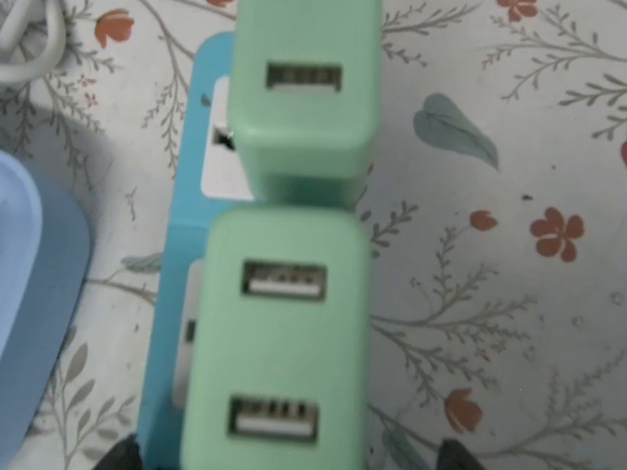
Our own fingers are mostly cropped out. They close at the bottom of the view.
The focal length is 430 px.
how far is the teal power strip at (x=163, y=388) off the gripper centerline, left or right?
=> Roughly 3 centimeters left.
